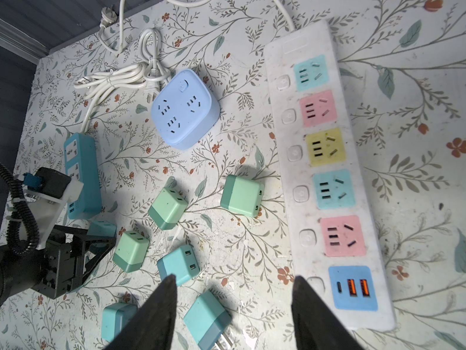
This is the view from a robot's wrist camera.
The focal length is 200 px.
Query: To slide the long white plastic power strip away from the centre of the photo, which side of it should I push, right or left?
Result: left
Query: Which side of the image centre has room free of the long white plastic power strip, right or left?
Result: left
